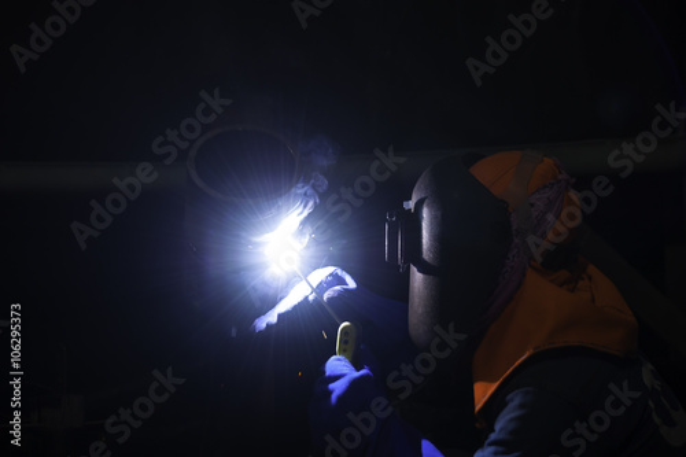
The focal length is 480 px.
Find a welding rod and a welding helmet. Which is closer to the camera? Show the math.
Welding rod: pixel (318, 297), depth: about 97.9 cm
Welding helmet: pixel (478, 236), depth: about 71.0 cm
Comparison: 71.0 < 97.9
Answer: welding helmet
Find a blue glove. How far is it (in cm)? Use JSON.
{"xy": [360, 415], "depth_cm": 79.4}
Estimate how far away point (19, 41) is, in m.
1.159
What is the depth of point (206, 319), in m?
1.033
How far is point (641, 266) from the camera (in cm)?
134.9
